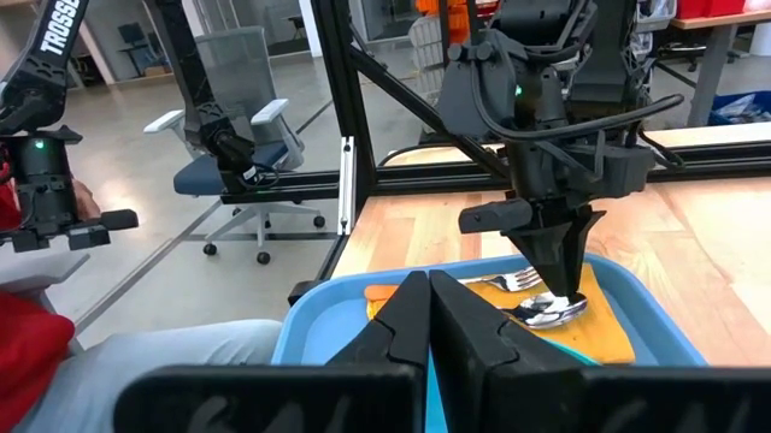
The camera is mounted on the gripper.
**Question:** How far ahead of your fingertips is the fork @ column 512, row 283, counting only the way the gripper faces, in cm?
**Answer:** about 26 cm

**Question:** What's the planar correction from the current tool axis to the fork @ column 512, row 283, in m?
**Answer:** right: 0.12 m and down: 0.15 m

